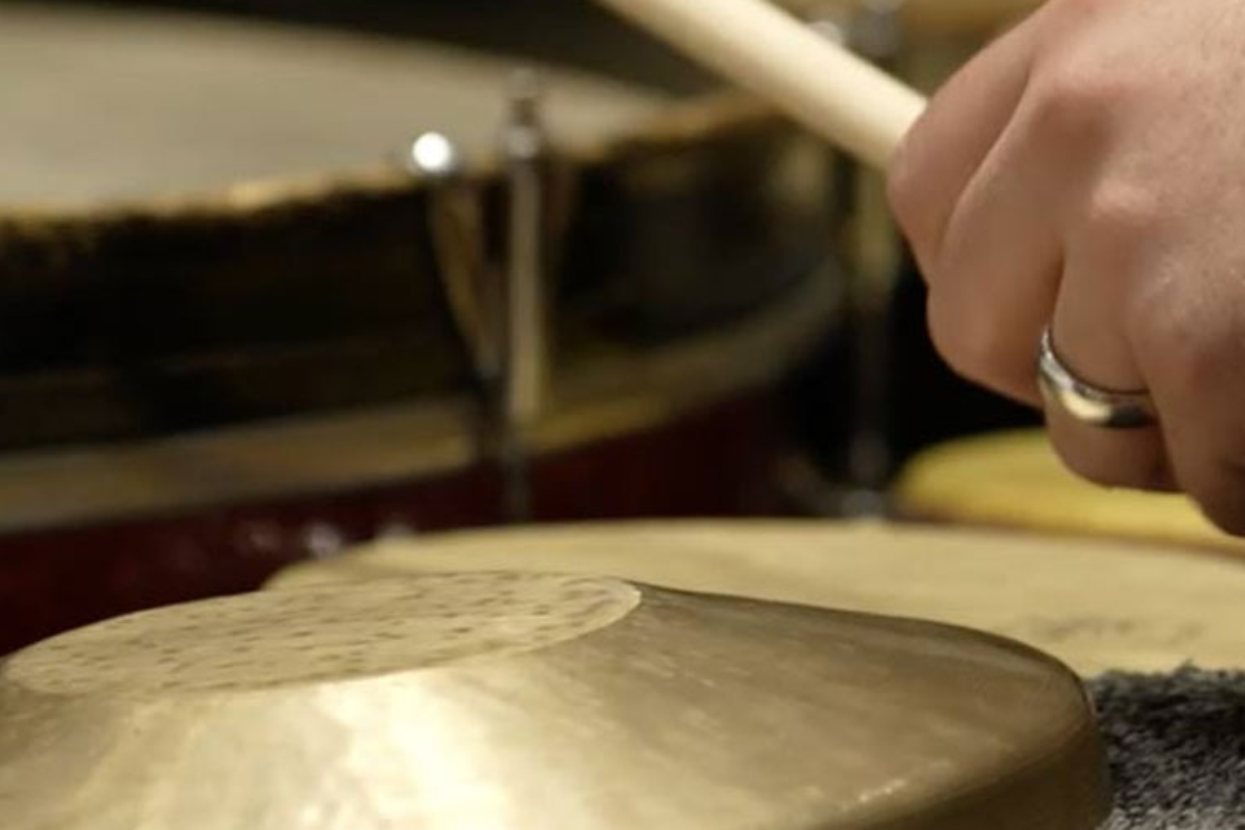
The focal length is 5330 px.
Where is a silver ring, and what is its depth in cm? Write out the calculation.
Position in the image: (1090, 395)
Edges: (1039, 369), (1156, 427)
Size in the image = √((1156 - 1039)² + (427 - 369)²) = 131 px
Actual size ≈ 2.2 cm
Depth = focal length × actual size / size in the image = 5330 × 2.2 / 131 = 89.5 cm
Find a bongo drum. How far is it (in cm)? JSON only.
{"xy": [944, 582], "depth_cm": 95.6}
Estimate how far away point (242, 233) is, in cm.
104.5
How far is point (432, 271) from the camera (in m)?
1.076
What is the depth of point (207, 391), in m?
1.057
